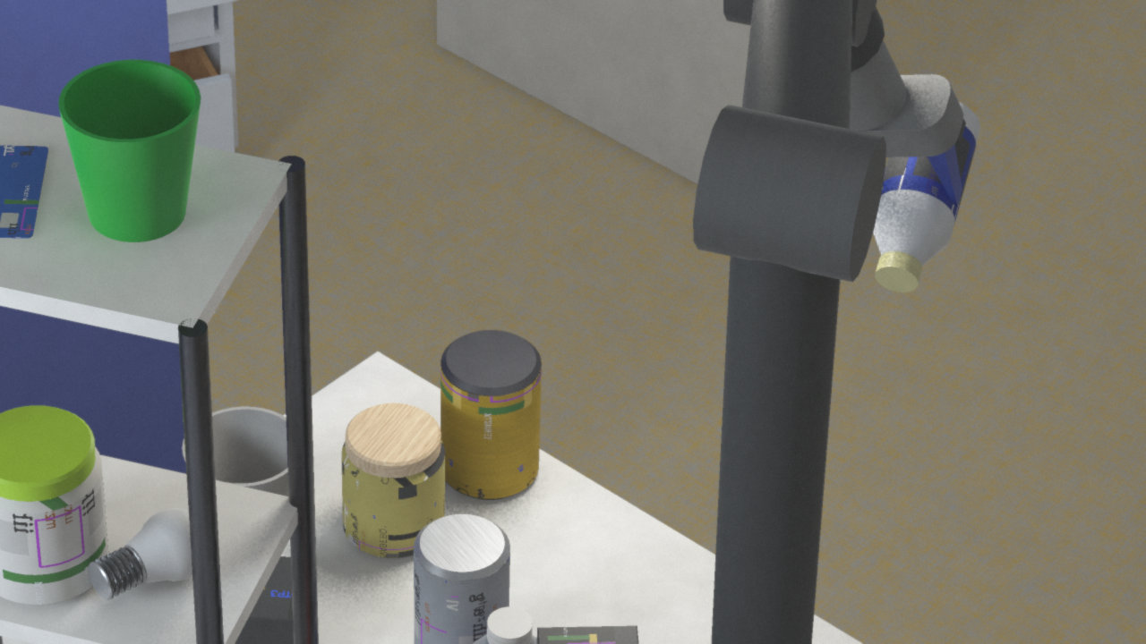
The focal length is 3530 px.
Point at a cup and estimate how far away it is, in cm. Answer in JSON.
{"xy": [132, 145], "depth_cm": 192.8}
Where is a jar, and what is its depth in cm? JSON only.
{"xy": [391, 478], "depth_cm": 252.5}
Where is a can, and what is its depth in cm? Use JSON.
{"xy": [491, 413], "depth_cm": 256.8}
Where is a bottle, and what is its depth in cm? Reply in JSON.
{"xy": [918, 212], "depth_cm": 240.5}
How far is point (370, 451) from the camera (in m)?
2.52
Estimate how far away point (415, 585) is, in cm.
242.4
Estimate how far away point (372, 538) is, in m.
2.56
